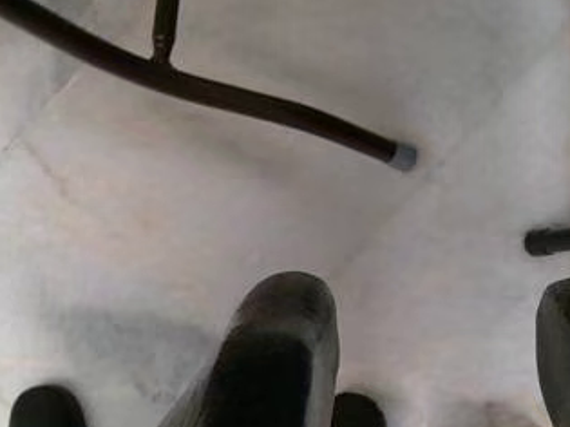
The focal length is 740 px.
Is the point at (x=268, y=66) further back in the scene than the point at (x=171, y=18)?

Yes

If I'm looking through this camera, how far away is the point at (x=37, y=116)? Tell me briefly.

That's 73.0 cm.

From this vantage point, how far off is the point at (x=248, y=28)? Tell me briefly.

Depth: 72.2 cm.

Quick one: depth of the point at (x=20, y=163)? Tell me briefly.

About 72.3 cm.

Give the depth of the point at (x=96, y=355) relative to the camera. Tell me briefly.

Close to 67.5 cm.

